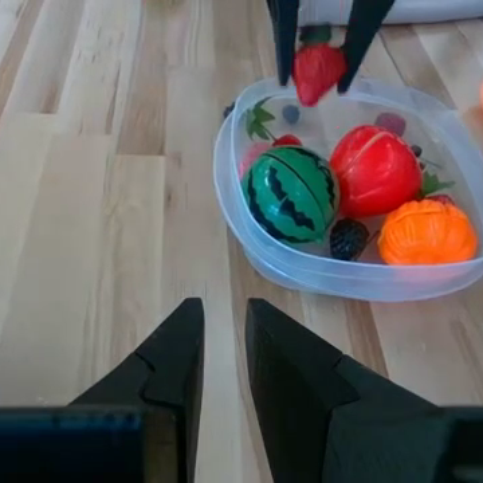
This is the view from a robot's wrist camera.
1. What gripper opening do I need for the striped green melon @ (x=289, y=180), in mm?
Approximately 54 mm.
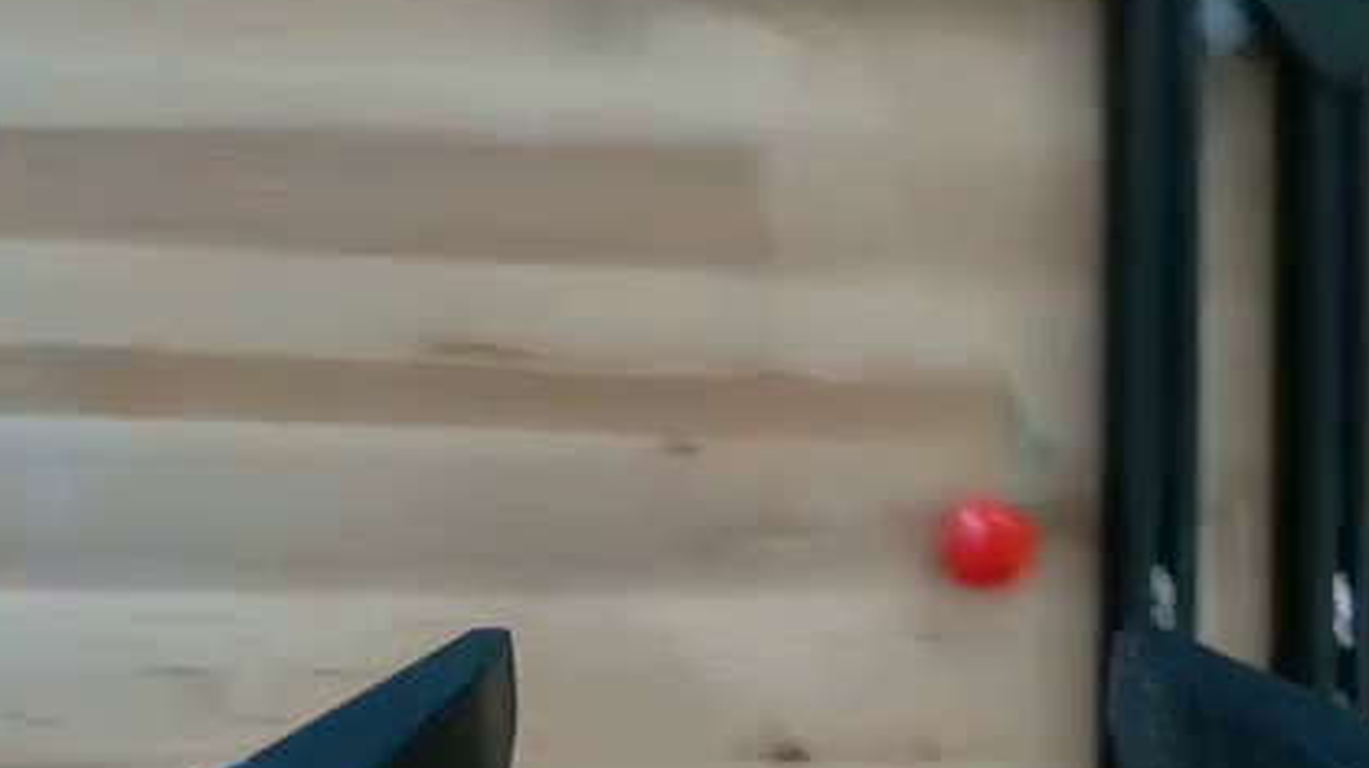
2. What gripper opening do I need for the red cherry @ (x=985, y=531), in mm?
Approximately 28 mm.
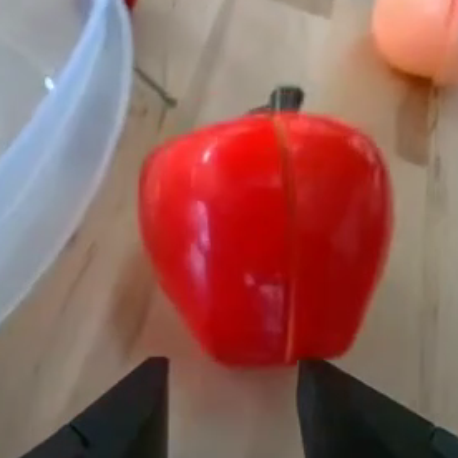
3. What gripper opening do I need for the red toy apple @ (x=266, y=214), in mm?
Approximately 48 mm.
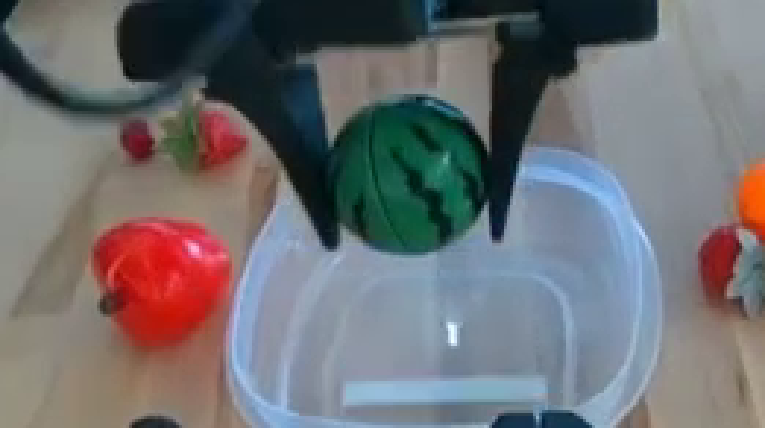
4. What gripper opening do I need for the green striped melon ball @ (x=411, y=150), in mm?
Approximately 53 mm.
